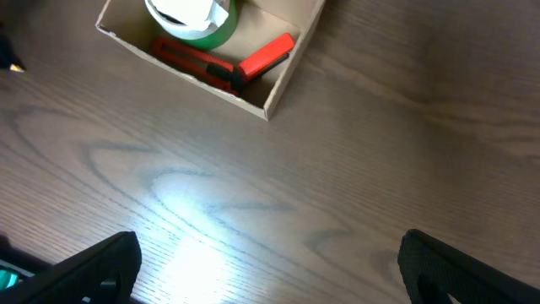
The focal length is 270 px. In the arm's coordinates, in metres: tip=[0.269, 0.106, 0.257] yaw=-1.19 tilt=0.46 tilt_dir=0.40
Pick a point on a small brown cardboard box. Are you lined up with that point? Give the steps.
Small brown cardboard box: pixel (271, 18)
Spot straight below the gripper: (270, 183)
Error right in the picture: about 0.000 m
Error up in the picture: about 0.219 m
Picture right, in the arm's axes = (cos(yaw), sin(yaw)) = (cos(-1.19), sin(-1.19)) = (0.372, -0.928)
Picture up, in the arm's axes = (-sin(yaw), cos(yaw)) = (0.928, 0.372)
Move = error right * picture right + error up * picture up = 0.000 * (0.372, -0.928) + 0.219 * (0.928, 0.372) = (0.203, 0.081) m
Goal = tip + move = (0.269, 0.106) + (0.203, 0.081) = (0.472, 0.187) m
Distance to move = sqrt(0.203^2 + 0.081^2) = 0.219 m
Lined up (within 0.02 m)? 0.219 >= 0.02, so no
